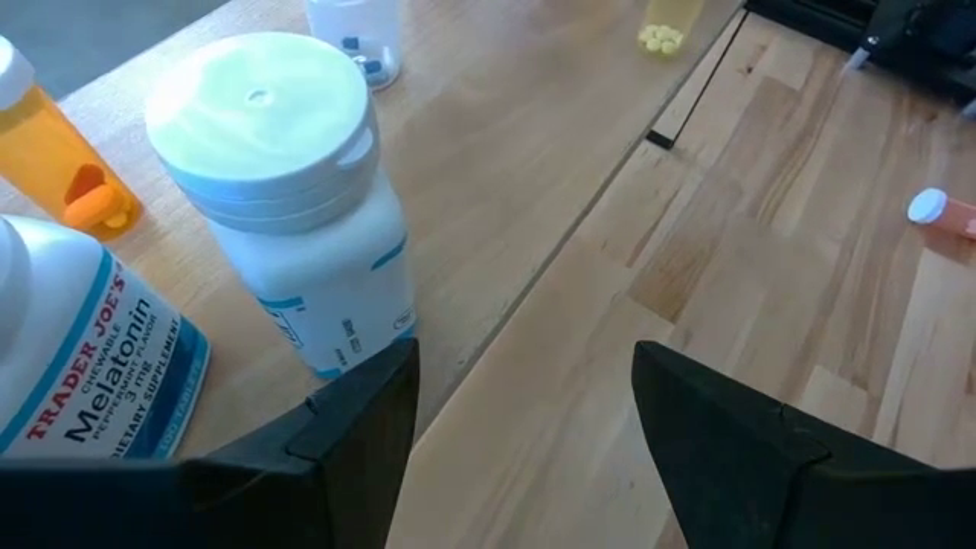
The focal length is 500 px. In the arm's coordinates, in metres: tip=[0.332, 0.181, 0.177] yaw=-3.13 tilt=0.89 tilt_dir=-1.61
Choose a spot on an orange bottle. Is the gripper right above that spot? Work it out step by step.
Orange bottle: pixel (52, 165)
Going straight down, the gripper lands at: (492, 491)
Error right in the picture ≈ -0.136 m
Error up in the picture ≈ 0.062 m
Picture right, in the arm's axes = (cos(yaw), sin(yaw)) = (cos(-3.13), sin(-3.13)) = (-1.000, -0.012)
Picture up, in the arm's axes = (-sin(yaw), cos(yaw)) = (0.012, -1.000)
Move = error right × picture right + error up × picture up = -0.136 × (-1.000, -0.012) + 0.062 × (0.012, -1.000) = (0.137, -0.060) m
New position = tip + move = (0.332, 0.181) + (0.137, -0.060) = (0.469, 0.121) m
Length of the move = √(0.137² + (-0.060)²) = 0.150 m
Lined up (within 0.02 m)? 0.150 ≥ 0.02, so no
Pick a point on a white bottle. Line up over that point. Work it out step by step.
White bottle: pixel (260, 109)
Going straight down, the gripper lands at: (492, 491)
Error right in the picture ≈ -0.054 m
Error up in the picture ≈ 0.032 m
Picture right, in the arm's axes = (cos(yaw), sin(yaw)) = (cos(-3.13), sin(-3.13)) = (-1.000, -0.012)
Picture up, in the arm's axes = (-sin(yaw), cos(yaw)) = (0.012, -1.000)
Move = error right × picture right + error up × picture up = -0.054 × (-1.000, -0.012) + 0.032 × (0.012, -1.000) = (0.054, -0.031) m
New position = tip + move = (0.332, 0.181) + (0.054, -0.031) = (0.386, 0.150) m
Length of the move = √(0.054² + (-0.031)²) = 0.062 m
Lined up before the move (within 0.02 m)? 0.062 ≥ 0.02, so no
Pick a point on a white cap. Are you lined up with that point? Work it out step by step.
White cap: pixel (926, 206)
Going straight down, the gripper lands at: (492, 491)
Error right in the picture ≈ 0.336 m
Error up in the picture ≈ 0.200 m
Picture right, in the arm's axes = (cos(yaw), sin(yaw)) = (cos(-3.13), sin(-3.13)) = (-1.000, -0.012)
Picture up, in the arm's axes = (-sin(yaw), cos(yaw)) = (0.012, -1.000)
Move = error right × picture right + error up × picture up = 0.336 × (-1.000, -0.012) + 0.200 × (0.012, -1.000) = (-0.334, -0.204) m
New position = tip + move = (0.332, 0.181) + (-0.334, -0.204) = (-0.002, -0.023) m
Length of the move = √((-0.334)² + (-0.204)²) = 0.391 m
Lined up (within 0.02 m)? 0.391 ≥ 0.02, so no
